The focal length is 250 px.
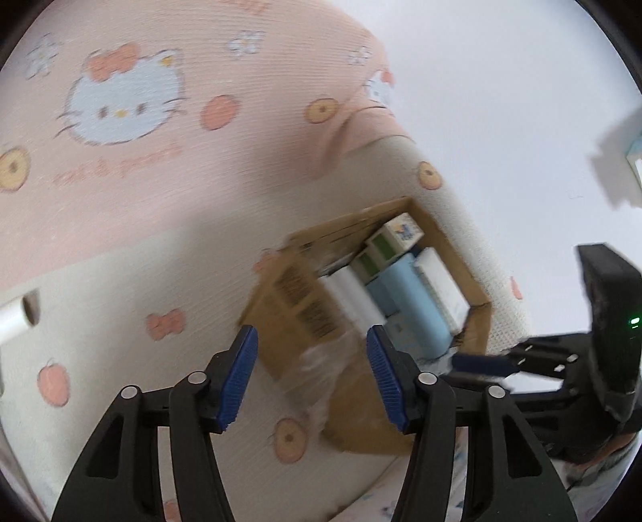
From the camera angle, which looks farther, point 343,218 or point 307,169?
point 307,169

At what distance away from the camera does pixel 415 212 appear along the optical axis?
371 mm

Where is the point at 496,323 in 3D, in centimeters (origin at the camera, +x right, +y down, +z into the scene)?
(30.5, 9.4, 32.7)

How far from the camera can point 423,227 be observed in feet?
1.211

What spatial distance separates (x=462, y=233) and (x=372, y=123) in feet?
0.803

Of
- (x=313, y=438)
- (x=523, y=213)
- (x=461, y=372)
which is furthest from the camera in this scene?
(x=523, y=213)

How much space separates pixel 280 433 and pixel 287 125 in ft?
1.598

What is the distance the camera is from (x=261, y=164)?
41.5 cm

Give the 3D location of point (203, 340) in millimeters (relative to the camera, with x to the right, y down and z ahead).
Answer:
(-142, 91, 275)

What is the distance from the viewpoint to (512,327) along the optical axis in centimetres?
31.4

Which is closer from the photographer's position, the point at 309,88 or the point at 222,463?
the point at 222,463

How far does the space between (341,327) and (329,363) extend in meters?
0.043

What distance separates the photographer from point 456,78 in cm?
33.5

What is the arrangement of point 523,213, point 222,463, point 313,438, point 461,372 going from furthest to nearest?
point 523,213 → point 313,438 → point 222,463 → point 461,372

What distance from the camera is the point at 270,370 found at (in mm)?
292

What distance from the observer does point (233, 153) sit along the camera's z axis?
1.213 ft

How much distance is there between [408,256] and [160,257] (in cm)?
35.1

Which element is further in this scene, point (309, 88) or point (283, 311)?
point (309, 88)

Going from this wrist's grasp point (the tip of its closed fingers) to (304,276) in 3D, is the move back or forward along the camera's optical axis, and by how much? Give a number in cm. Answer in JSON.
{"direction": "forward", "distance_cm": 4.8}

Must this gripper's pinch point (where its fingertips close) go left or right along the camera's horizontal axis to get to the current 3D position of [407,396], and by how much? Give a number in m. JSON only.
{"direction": "right", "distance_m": 0.030}

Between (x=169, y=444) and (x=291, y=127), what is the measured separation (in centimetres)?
52.0

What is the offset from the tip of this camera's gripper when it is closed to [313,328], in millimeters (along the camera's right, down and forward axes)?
(-3, 13, 61)

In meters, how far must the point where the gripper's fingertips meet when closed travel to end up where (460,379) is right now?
0.123

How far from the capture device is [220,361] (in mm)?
84

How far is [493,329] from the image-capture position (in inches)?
13.04

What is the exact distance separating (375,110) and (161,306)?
473 millimetres

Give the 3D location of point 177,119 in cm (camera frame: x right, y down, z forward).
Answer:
(-20.0, -21.2, 26.5)
